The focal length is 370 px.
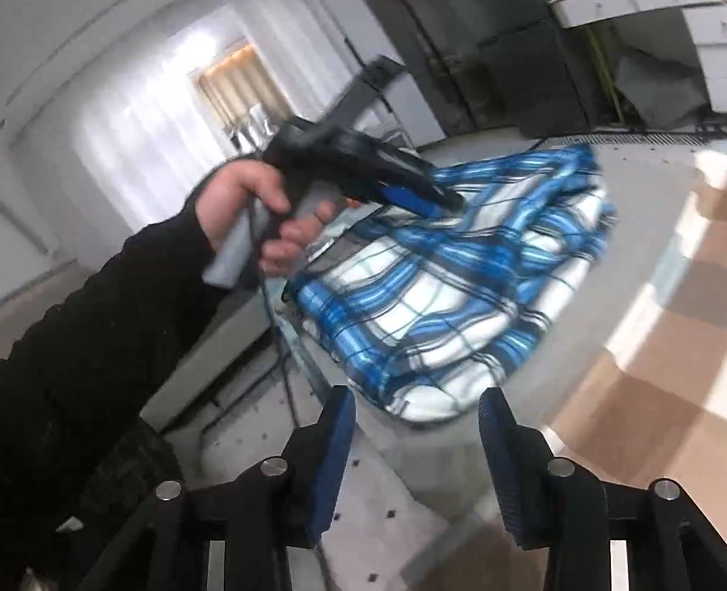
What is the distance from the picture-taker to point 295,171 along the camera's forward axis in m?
0.239

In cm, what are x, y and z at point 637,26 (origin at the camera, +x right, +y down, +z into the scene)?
(114.2, -120.0, 94.5)

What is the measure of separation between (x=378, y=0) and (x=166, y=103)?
1.625 metres

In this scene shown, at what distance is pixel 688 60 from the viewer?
84.5 cm

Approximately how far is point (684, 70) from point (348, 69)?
2.286 m

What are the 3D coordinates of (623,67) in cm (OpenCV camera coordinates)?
(117.1, -108.6, 116.0)

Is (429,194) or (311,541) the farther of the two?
(429,194)

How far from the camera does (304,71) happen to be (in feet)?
7.808

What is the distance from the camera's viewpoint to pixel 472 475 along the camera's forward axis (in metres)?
0.160

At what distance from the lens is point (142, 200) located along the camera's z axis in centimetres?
223.9

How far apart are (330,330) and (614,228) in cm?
21.8

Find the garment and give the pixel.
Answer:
(454, 289)

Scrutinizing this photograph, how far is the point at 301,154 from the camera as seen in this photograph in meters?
0.224

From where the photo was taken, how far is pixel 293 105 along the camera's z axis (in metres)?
2.452

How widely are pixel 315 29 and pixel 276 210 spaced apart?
2.844m

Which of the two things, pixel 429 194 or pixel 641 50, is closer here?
pixel 429 194

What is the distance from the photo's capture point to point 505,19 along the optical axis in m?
1.352

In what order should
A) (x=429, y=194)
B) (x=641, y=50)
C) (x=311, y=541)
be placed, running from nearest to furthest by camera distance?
(x=311, y=541) → (x=429, y=194) → (x=641, y=50)
